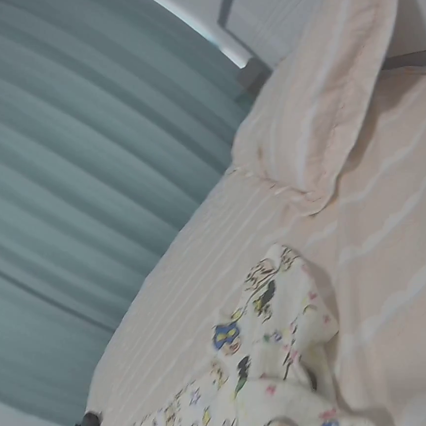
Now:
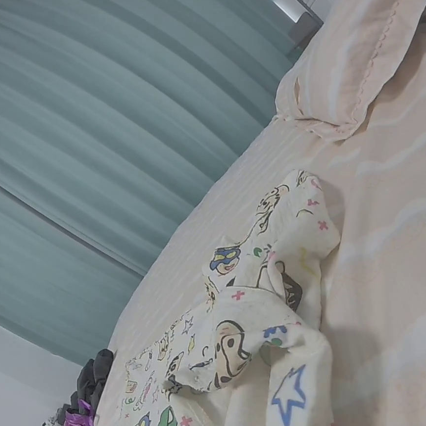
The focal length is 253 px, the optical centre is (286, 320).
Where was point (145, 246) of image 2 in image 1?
[111, 298]
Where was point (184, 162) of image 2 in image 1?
[144, 212]
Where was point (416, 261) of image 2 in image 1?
[404, 349]
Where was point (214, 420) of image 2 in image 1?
out of view
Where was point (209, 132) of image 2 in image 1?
[166, 180]
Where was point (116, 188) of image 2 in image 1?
[78, 243]
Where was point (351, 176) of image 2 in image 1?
[333, 257]
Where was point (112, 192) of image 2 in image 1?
[74, 247]
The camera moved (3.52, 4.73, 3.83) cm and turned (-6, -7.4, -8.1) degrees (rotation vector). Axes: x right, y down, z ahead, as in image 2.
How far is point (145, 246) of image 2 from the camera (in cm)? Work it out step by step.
Same point in image 1: (111, 298)
Lens distortion: too large to triangulate
Depth: about 151.9 cm
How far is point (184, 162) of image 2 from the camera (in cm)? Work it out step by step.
Same point in image 1: (144, 212)
Lens distortion: too large to triangulate
Depth: about 120.3 cm
